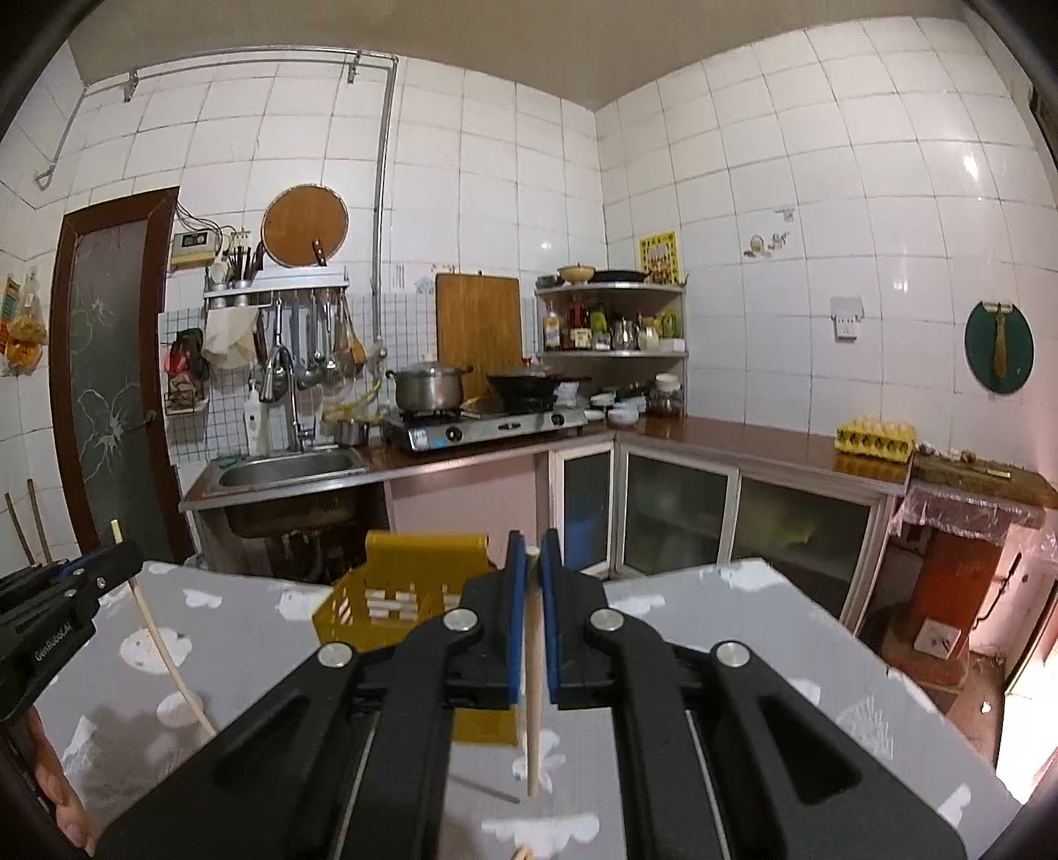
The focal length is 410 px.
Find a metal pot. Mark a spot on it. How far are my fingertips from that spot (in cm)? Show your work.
Where the fingertips would meet: pixel (533, 546), depth ≈ 12.9 cm
Metal pot: pixel (428, 386), depth ≈ 134.1 cm
Forward = object depth - fingertip depth = 134.1 - 12.9 = 121.2 cm
Right of the fingertips ≈ -34.6 cm
Down from the fingertips ≈ -19.8 cm
Total distance = sqrt(forward^2 + right^2 + down^2) = sqrt(121.2^2 + (-34.6)^2 + (-19.8)^2) = 127.6 cm
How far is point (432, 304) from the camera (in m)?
1.693
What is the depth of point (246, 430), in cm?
126.8
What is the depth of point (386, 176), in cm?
146.2
